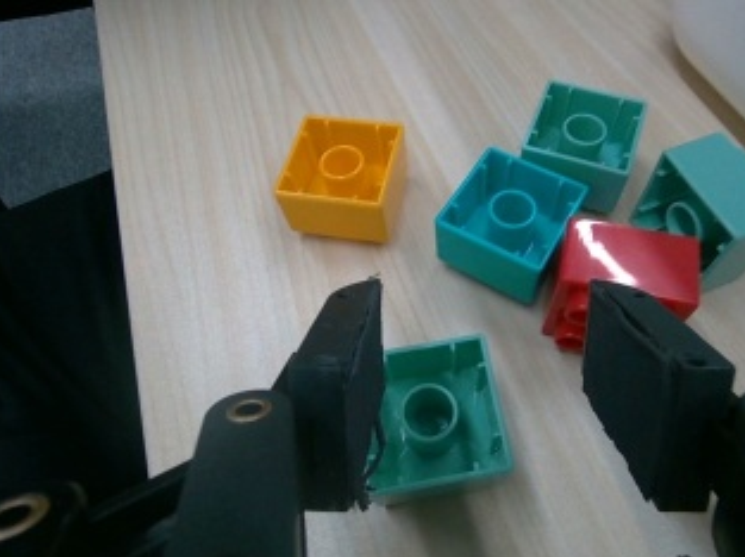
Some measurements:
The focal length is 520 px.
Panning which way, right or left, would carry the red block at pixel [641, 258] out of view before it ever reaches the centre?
left
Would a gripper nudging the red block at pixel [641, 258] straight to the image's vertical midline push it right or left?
left
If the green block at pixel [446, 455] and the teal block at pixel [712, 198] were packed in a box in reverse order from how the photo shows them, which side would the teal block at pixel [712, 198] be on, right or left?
left
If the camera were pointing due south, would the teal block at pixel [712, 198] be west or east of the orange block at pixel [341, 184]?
west
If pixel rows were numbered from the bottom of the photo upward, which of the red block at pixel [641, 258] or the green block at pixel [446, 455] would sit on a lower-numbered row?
the green block
